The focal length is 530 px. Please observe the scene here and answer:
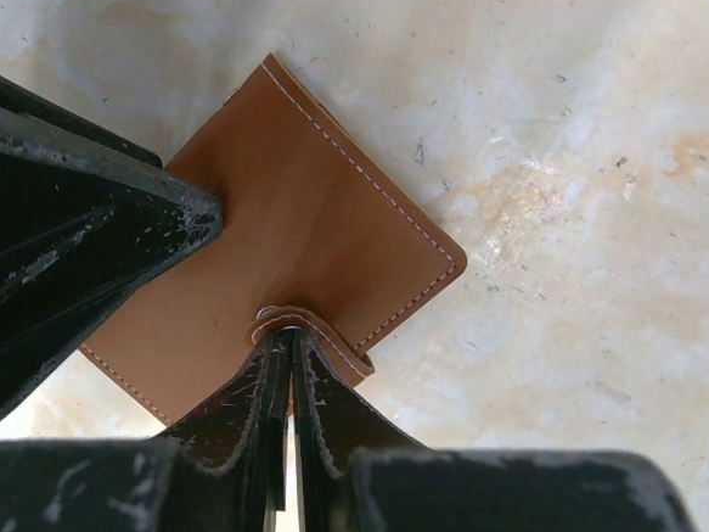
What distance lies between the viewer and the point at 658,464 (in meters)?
0.184

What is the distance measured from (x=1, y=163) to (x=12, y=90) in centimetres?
4.0

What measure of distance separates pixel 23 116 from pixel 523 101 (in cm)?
12.0

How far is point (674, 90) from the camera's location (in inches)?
5.63

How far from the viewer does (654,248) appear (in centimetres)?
15.8

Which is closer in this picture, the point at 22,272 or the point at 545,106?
the point at 22,272

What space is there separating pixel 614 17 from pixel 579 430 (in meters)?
0.125

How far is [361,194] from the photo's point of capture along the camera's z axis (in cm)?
14.4

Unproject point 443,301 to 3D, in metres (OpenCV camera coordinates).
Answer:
(0.027, 0.011, 0.166)

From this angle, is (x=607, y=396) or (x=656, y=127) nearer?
(x=656, y=127)

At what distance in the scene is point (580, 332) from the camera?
0.168 m

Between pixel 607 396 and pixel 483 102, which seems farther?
pixel 607 396

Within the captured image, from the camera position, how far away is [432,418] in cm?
18.2

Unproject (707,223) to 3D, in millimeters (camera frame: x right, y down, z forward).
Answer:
(97, -12, 155)

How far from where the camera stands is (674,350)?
0.169m

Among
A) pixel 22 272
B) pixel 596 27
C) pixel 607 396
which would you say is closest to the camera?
pixel 22 272

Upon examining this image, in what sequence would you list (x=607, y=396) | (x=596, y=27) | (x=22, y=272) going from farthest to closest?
(x=607, y=396)
(x=596, y=27)
(x=22, y=272)

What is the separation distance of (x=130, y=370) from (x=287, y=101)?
100 millimetres

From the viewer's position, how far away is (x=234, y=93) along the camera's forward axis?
0.469 ft

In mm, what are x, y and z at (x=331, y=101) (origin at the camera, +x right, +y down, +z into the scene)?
(-7, -45, 145)

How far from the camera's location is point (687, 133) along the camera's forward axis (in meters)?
0.147

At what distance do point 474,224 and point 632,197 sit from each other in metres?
0.043

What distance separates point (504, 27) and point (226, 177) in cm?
8.3
